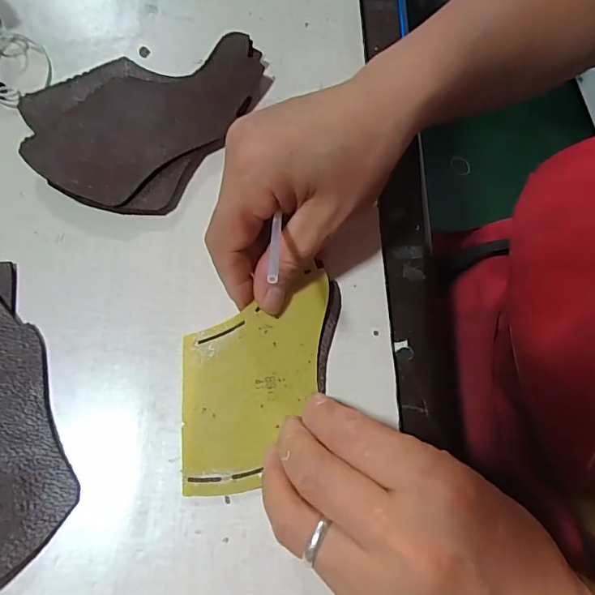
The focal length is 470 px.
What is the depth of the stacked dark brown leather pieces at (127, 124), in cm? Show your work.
Edge pixels: (19, 148), (265, 90)
Physical size ~ 16.0 cm
Size in pixels = sqrt((265 - 19)**2 + (148 - 90)**2) = 253 px
Depth = focal length * physical size / size in pixels = 470 * 16.0 / 253 = 29.7 cm
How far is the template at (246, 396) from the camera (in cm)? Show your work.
Edge pixels: (322, 270), (184, 495)
Physical size ~ 13.5 cm
Size in pixels = sqrt((322 - 184)**2 + (495 - 270)**2) = 264 px
Depth = focal length * physical size / size in pixels = 470 * 13.5 / 264 = 24.0 cm
